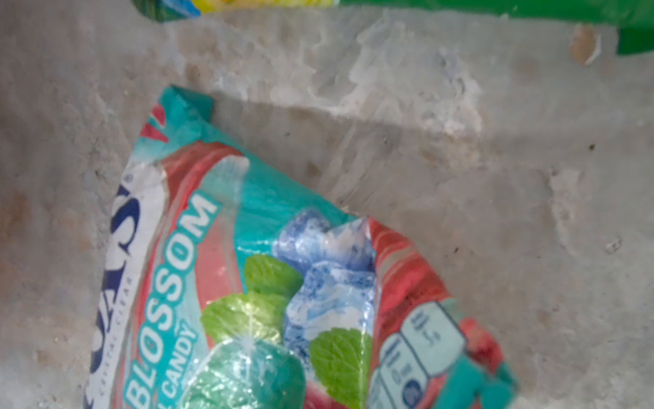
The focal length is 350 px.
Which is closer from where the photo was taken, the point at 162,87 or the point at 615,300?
the point at 615,300

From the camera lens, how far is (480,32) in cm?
10.4

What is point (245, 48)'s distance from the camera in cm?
12.9

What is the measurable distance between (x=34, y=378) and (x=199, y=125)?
14.9 centimetres

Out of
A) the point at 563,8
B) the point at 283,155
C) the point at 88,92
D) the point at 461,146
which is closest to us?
the point at 563,8

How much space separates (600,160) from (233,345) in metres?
0.114

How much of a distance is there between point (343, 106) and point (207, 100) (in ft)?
0.159

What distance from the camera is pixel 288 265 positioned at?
9.6cm

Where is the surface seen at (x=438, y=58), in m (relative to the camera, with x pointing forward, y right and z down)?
(0.108, 0.034, -0.040)

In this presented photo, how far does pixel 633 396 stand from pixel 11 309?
0.824 ft

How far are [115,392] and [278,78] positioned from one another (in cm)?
10.7

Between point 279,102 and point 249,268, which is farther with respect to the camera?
point 279,102

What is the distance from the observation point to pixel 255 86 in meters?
0.129

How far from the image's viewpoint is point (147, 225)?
112mm

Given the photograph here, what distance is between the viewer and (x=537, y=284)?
10.0 centimetres

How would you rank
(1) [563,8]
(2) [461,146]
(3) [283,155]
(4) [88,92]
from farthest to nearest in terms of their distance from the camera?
1. (4) [88,92]
2. (3) [283,155]
3. (2) [461,146]
4. (1) [563,8]

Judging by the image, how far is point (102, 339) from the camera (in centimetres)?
11.8

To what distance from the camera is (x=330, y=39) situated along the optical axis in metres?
0.119

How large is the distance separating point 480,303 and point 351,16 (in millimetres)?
94

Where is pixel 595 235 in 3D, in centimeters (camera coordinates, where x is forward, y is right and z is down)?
(9.5, 7.9, 0.9)

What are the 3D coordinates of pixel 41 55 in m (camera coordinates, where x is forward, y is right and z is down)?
(0.159, -0.107, -0.052)

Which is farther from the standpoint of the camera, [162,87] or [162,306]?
[162,87]

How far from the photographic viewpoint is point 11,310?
0.581 ft
